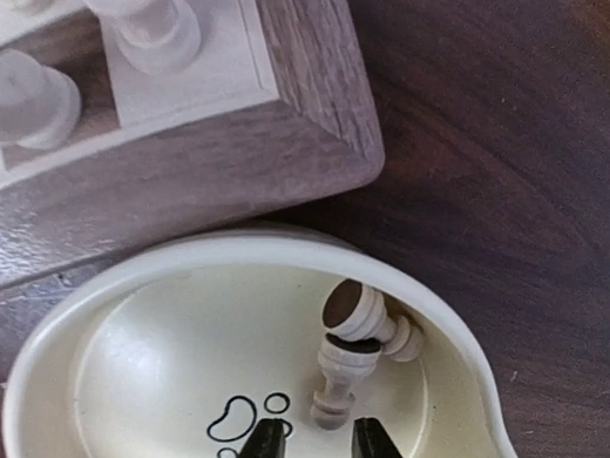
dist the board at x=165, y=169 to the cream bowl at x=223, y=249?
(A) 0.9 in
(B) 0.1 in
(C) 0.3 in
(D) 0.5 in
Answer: (A)
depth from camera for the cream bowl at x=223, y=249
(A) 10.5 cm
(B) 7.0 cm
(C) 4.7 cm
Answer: (B)
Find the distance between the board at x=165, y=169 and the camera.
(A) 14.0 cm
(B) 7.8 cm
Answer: (B)
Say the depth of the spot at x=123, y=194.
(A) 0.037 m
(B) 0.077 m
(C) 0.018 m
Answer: (B)
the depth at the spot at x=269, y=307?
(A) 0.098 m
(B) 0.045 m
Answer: (A)
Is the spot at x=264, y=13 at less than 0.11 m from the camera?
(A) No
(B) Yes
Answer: (B)
